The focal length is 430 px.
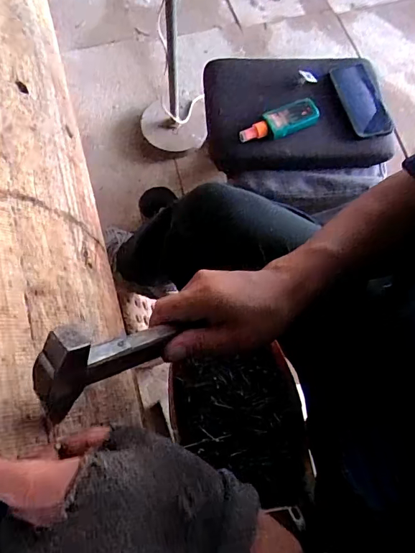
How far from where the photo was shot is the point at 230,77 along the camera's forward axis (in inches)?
33.16

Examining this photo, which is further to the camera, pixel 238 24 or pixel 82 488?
pixel 238 24

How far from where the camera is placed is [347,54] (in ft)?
4.241

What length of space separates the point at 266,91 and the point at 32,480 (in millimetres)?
788

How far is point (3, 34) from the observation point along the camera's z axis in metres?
0.474

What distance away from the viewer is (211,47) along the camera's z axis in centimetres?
125.3

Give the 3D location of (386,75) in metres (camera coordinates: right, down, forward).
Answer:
(0.520, -0.585, 1.247)

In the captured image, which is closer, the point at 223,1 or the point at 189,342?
the point at 189,342

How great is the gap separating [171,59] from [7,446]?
0.876m

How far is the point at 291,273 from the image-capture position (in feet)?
1.284

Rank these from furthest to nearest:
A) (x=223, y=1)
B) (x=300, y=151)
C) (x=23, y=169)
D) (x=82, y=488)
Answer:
(x=223, y=1) > (x=300, y=151) > (x=23, y=169) > (x=82, y=488)

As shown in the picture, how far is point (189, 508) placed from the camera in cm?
24.1

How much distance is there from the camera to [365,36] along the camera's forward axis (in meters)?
1.300

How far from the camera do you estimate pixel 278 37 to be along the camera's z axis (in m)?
1.257

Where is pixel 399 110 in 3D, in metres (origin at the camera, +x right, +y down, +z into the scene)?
(0.535, -0.461, 1.195)

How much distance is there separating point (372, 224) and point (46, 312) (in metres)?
0.314

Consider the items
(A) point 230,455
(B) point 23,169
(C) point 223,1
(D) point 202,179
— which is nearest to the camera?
(B) point 23,169

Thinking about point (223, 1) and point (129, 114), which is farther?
point (223, 1)

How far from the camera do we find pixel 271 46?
1.262m

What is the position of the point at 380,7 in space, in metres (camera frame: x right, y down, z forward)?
(0.530, -0.825, 1.317)

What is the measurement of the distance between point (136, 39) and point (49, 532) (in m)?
1.290

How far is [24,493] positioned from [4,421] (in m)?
0.092

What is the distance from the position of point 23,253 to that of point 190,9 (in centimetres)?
114.7
